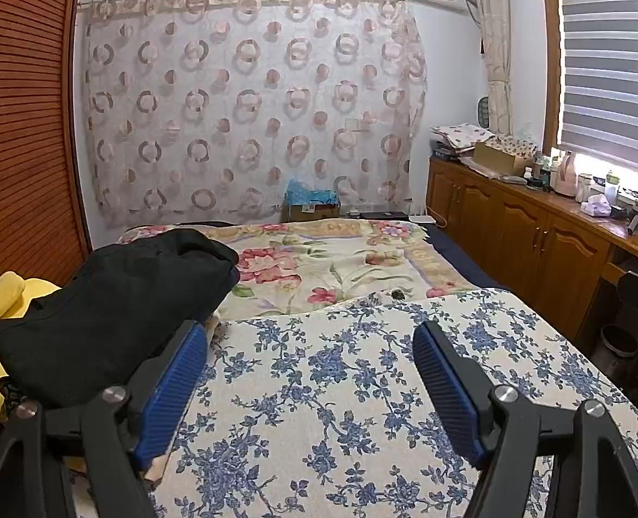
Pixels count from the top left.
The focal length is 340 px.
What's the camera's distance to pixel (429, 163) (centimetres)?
Looks like 228.9 centimetres.
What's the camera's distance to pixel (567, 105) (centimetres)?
Looks like 143.2 centimetres.
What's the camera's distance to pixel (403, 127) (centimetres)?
Looks like 209.5 centimetres.
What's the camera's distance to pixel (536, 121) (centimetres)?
Looks like 164.5 centimetres.
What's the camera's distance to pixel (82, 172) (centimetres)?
Looks like 176.0 centimetres.
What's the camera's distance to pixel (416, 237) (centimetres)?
Looks like 150.4 centimetres.
